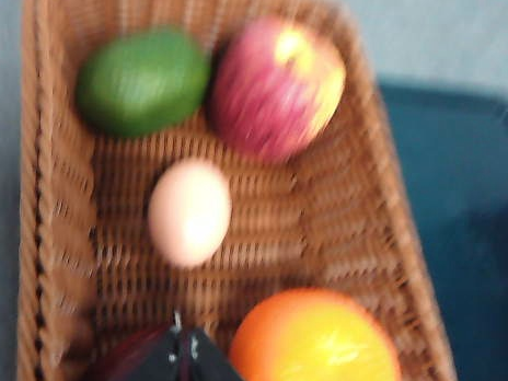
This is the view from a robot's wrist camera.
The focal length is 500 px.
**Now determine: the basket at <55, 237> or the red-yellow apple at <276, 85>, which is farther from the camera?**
That would be the red-yellow apple.

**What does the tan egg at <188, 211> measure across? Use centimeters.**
Just about 4.3 cm.

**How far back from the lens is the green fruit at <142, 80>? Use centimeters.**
About 25.1 cm.

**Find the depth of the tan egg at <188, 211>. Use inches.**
9.8 in, roughly.

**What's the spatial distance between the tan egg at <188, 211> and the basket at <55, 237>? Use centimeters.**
Roughly 6.8 cm in a straight line.

